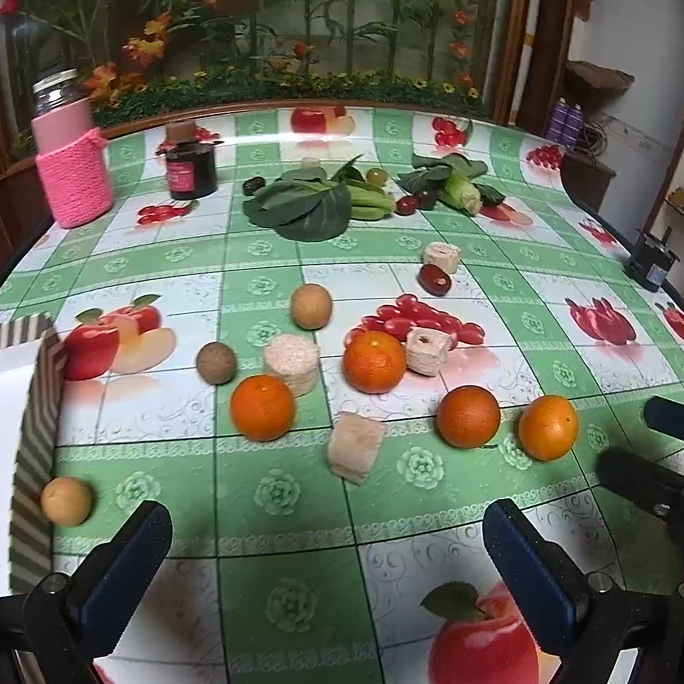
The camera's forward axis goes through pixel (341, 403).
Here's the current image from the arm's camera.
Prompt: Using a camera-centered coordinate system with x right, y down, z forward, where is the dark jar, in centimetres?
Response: (-13.9, -24.0, 31.0)

